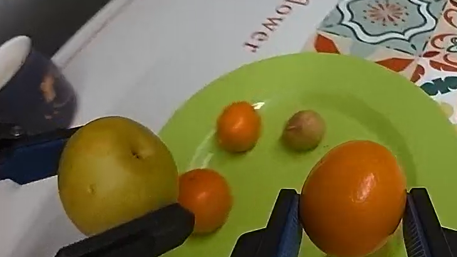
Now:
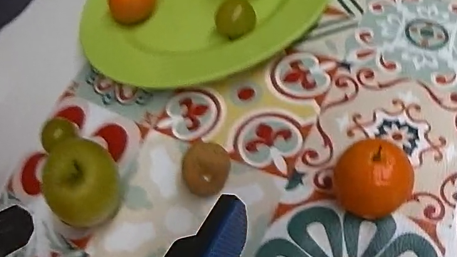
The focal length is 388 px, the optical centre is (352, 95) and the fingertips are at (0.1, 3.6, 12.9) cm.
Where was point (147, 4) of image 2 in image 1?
[222, 216]
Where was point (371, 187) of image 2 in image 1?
out of view
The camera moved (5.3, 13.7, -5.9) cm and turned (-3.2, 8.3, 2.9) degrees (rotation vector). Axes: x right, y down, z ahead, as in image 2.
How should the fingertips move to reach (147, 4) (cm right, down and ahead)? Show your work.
In image 1: (222, 216)
Lens distortion: too large to triangulate
Depth: about 26.5 cm
Right of the camera: about -15.9 cm
Down from the camera: about -7.1 cm
From the fingertips = (right, down, depth) - fingertips = (-15.9, -7.1, 26.5) - (0.1, 3.6, 12.9) = (-16.0, -10.7, 13.6) cm
Between the fingers? no
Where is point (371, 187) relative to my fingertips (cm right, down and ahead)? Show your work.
In image 1: out of view, so can't triangulate
Depth: about 17.8 cm
Right of the camera = (x - centre x) * depth / focal length = (371 - 352) * 17.8 / 388 = 0.9 cm
Down from the camera = (y - centre y) * depth / focal length = (187 - 95) * 17.8 / 388 = 4.2 cm
From the fingertips = (right, down, depth) - fingertips = (0.9, 4.2, 17.8) - (0.1, 3.6, 12.9) = (0.8, 0.6, 4.9) cm
Between the fingers? no
